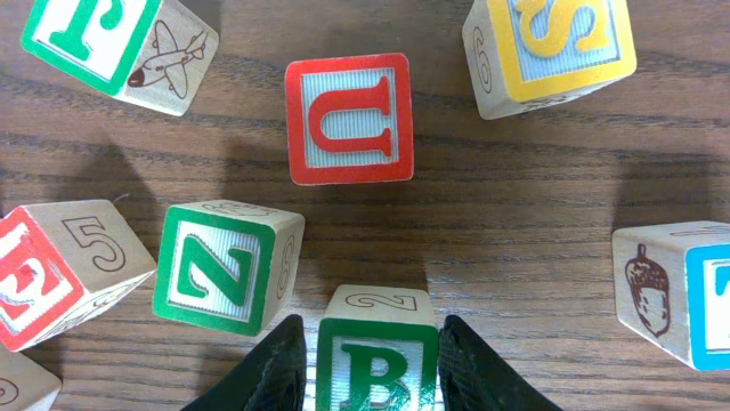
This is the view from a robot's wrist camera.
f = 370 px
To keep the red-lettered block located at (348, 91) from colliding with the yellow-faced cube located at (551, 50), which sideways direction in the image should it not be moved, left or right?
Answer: right
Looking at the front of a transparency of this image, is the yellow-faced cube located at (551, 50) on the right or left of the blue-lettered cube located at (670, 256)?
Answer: left
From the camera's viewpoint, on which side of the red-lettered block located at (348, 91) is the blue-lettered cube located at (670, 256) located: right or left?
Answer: right
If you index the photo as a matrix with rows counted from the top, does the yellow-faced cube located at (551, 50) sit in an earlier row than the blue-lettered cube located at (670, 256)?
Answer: yes
